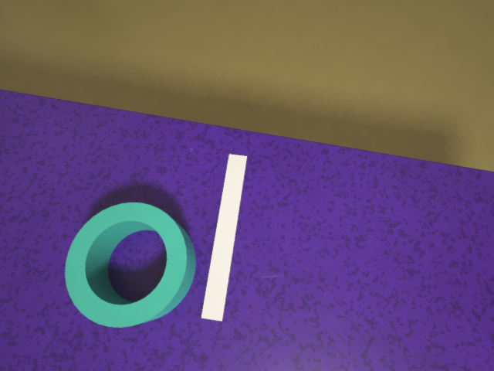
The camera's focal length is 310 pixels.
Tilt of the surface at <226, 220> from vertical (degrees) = 90
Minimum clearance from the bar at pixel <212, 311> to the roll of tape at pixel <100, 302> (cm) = 1.5
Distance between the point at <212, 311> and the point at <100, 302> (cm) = 10.5
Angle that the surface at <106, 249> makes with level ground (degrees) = 90
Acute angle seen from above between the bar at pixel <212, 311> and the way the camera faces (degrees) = 12
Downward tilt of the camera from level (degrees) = 71
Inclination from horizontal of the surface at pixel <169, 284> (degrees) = 0
